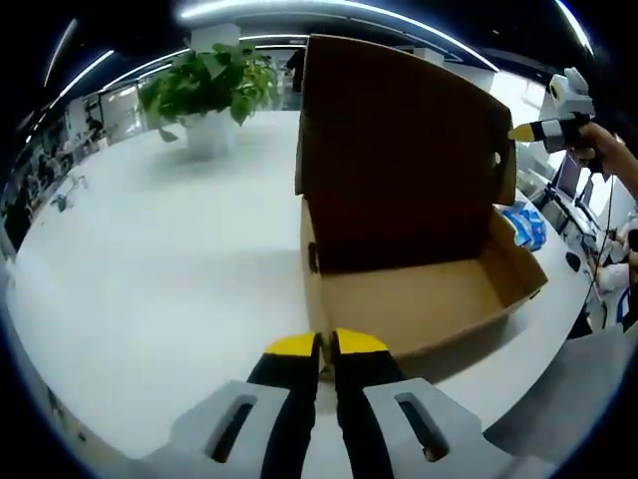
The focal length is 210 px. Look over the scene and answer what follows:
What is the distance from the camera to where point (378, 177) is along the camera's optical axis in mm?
192

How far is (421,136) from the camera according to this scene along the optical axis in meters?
0.173

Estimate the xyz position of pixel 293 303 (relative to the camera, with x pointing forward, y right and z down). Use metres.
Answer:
(0.215, -0.035, 0.070)

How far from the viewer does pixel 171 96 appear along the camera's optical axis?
0.264 meters

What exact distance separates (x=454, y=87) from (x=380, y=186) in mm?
141

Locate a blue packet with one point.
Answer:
(525, 228)

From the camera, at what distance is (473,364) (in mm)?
167

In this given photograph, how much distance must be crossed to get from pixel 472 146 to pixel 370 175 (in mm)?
135

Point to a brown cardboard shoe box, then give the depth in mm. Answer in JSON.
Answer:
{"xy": [418, 298], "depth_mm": 216}

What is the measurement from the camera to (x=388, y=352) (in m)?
0.079

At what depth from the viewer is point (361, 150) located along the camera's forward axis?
0.175m

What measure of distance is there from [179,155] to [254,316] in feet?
1.798

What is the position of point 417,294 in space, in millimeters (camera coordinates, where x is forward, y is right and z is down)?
(220, 104, 66)

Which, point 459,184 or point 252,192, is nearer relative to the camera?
point 459,184

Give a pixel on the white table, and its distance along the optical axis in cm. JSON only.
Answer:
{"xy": [150, 260], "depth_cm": 22.1}

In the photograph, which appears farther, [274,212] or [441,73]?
[274,212]

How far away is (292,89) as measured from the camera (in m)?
2.227

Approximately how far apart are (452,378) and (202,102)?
60.4 centimetres

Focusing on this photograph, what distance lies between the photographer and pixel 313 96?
0.467ft

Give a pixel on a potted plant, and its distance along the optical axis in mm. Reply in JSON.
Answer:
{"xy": [208, 84], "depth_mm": 291}

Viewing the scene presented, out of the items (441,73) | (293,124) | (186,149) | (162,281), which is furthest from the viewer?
(293,124)
